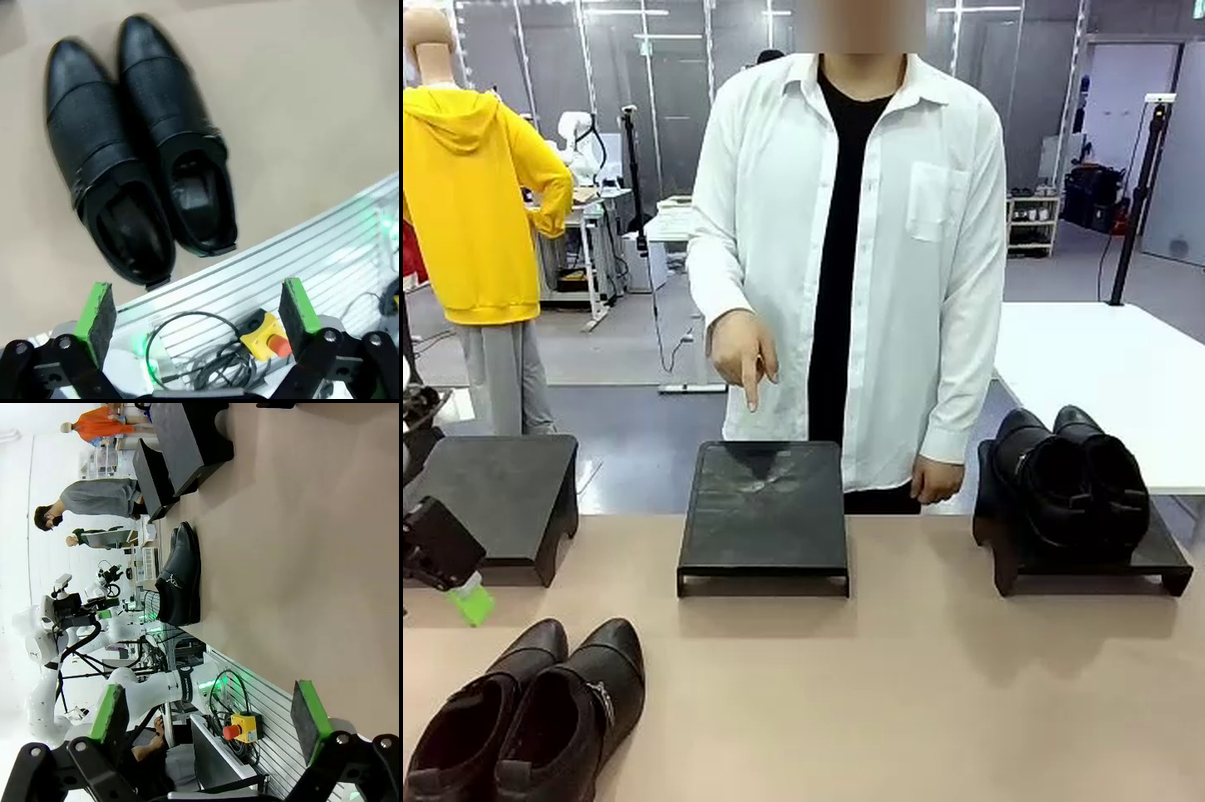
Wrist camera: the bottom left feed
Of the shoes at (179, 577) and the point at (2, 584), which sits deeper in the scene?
point at (2, 584)

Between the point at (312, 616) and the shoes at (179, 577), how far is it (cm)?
44.8

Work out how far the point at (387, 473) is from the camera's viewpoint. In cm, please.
21.6

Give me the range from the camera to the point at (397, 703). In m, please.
0.224

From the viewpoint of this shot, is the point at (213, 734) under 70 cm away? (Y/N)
N

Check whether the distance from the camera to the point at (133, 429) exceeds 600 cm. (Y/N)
N

